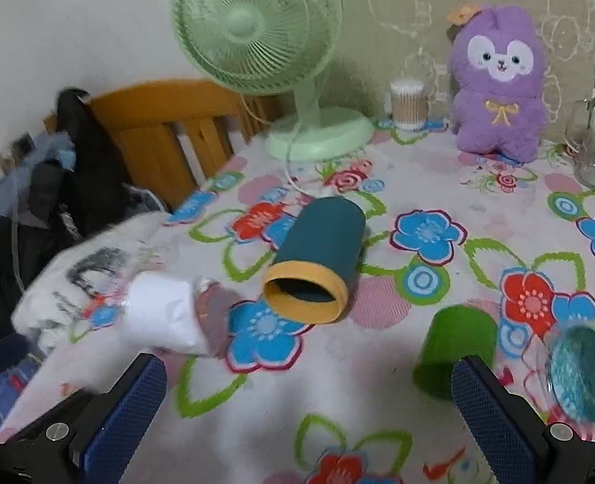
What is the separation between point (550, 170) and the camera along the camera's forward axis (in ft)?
1.21

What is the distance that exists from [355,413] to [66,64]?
1.19m

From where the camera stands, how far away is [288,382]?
239 mm

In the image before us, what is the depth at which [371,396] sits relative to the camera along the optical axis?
0.22m

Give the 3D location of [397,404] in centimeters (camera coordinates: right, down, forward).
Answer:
(6.7, 10.9, 20.8)

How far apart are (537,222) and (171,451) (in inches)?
15.97

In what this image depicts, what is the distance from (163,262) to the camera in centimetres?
37.7

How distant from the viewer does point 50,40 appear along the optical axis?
2.458 feet

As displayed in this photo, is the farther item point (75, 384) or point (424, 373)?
point (75, 384)

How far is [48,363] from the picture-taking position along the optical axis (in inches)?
11.42

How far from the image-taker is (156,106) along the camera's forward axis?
28.49 inches

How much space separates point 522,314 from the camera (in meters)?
0.23

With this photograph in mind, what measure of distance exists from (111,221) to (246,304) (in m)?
0.75

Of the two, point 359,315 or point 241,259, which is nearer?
point 359,315

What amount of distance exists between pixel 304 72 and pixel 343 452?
1.301 feet

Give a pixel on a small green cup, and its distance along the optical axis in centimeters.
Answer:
(457, 347), 18.0 centimeters

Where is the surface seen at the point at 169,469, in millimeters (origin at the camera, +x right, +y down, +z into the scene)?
(-95, 162, 197)
